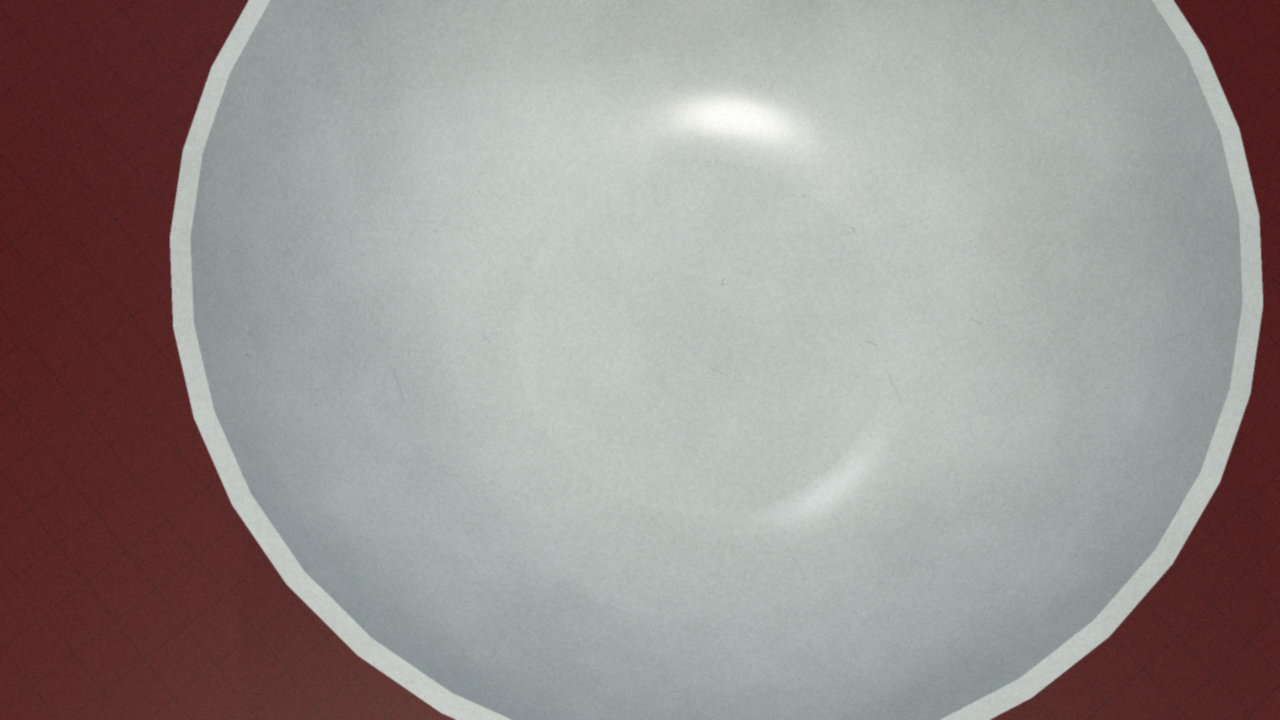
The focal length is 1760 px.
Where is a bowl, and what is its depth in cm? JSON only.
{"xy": [717, 339], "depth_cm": 30.7}
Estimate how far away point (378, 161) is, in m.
0.30
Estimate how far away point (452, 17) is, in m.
0.30
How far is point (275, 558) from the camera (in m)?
0.24
